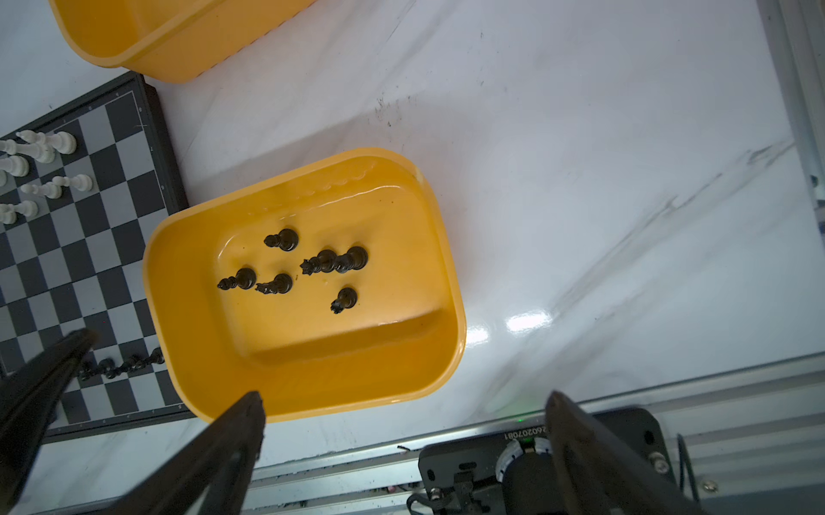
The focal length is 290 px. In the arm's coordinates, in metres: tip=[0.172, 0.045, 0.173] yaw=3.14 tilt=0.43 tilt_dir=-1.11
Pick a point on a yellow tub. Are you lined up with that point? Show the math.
Yellow tub: pixel (242, 340)
Going straight down, the gripper lands at: (435, 288)
Error right in the image ≈ -0.193 m
Error up in the image ≈ -0.058 m
Image right, in the arm's axes = (cos(yaw), sin(yaw)) = (cos(3.14), sin(3.14)) = (-1.000, 0.002)
Image up, in the arm's axes = (-sin(yaw), cos(yaw)) = (-0.002, -1.000)
Move = error right * image right + error up * image up = -0.193 * (-1.000, 0.002) + (-0.058) * (-0.002, -1.000) = (0.193, 0.058) m
Goal = tip + move = (0.172, 0.045) + (0.193, 0.058) = (0.365, 0.103) m
Distance to move = sqrt(0.193^2 + 0.058^2) = 0.202 m
Lined up (within 0.02 m)? 0.202 >= 0.02, so no
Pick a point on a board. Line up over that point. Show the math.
Board: pixel (70, 251)
Going straight down, the gripper lands at: (435, 288)
Error right in the image ≈ -0.381 m
Error up in the image ≈ 0.024 m
Image right, in the arm's axes = (cos(yaw), sin(yaw)) = (cos(3.14), sin(3.14)) = (-1.000, 0.002)
Image up, in the arm's axes = (-sin(yaw), cos(yaw)) = (-0.002, -1.000)
Move = error right * image right + error up * image up = -0.381 * (-1.000, 0.002) + 0.024 * (-0.002, -1.000) = (0.381, -0.025) m
Goal = tip + move = (0.172, 0.045) + (0.381, -0.025) = (0.553, 0.020) m
Distance to move = sqrt(0.381^2 + (-0.025)^2) = 0.382 m
Lined up before moving (within 0.02 m)? 0.382 >= 0.02, so no
